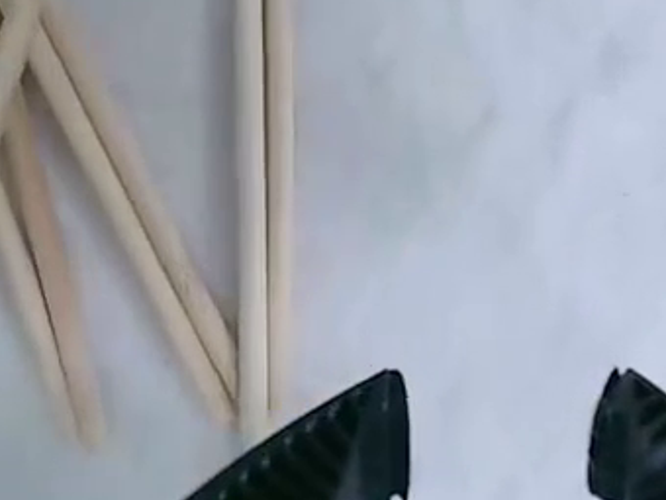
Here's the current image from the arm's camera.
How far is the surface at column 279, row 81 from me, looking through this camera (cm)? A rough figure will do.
Around 19 cm
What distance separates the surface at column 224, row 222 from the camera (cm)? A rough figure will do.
Around 19 cm
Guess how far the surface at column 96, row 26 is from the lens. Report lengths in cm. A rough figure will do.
Around 19 cm
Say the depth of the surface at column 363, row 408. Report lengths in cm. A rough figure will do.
Around 12 cm
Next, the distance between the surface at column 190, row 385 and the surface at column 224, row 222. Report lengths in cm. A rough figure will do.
Around 3 cm
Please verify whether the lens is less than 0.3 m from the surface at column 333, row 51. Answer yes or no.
Yes
